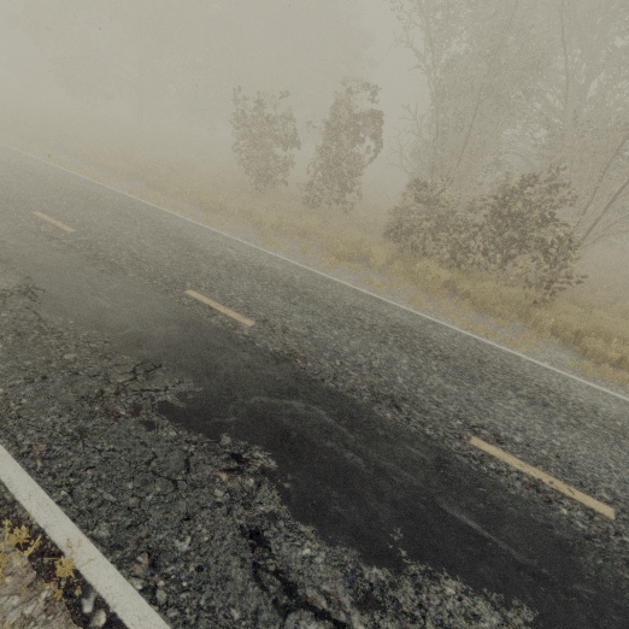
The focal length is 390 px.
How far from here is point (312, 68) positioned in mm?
31016

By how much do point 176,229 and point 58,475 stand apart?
7641 millimetres

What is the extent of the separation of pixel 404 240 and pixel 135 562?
12.7 meters

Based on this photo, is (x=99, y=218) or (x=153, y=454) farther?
(x=99, y=218)

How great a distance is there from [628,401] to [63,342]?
9.03m

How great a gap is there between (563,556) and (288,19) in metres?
33.5

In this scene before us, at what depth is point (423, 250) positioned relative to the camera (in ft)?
41.5

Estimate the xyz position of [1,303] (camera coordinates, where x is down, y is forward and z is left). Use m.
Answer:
(-0.17, 5.21, 4.50)

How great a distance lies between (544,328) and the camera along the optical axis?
9559mm

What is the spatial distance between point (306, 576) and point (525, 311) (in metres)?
9.64

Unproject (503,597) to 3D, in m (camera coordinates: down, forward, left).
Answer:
(2.30, 3.25, -1.52)

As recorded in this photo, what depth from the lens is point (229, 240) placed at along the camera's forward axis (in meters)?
10.1

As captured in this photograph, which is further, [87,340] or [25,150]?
[25,150]

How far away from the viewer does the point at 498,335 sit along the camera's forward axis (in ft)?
28.3

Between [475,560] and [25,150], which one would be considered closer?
[475,560]

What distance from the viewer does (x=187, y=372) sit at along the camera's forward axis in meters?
4.78

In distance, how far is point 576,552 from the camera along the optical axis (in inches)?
150

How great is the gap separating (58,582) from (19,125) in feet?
76.5

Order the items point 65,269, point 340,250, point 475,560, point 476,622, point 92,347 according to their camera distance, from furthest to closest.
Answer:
1. point 340,250
2. point 65,269
3. point 92,347
4. point 475,560
5. point 476,622

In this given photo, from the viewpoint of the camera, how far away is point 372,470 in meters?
4.09

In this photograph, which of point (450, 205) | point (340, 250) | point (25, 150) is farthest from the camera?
point (25, 150)
